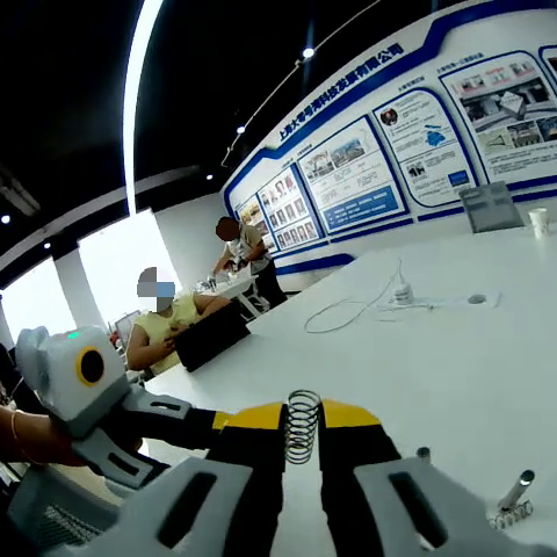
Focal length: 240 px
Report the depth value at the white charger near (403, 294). 49.9cm
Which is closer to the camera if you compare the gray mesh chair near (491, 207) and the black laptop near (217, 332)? The black laptop
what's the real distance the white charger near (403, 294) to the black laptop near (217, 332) 49.8cm
